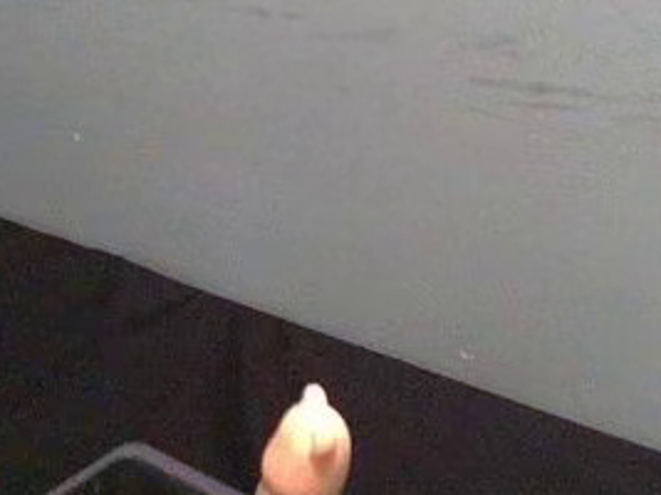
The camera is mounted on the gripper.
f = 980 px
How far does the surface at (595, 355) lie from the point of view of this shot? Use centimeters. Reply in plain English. The camera sees the surface at (595, 355) at a depth of 47.7 cm.
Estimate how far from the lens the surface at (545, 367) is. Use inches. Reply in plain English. Looking through the camera, the surface at (545, 367) is about 19.5 in away.
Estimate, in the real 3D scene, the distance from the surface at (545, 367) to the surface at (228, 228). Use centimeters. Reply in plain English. A straight line from the surface at (545, 367) to the surface at (228, 228) would be 20.3 cm long.
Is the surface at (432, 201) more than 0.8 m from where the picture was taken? no
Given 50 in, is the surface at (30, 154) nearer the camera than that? yes
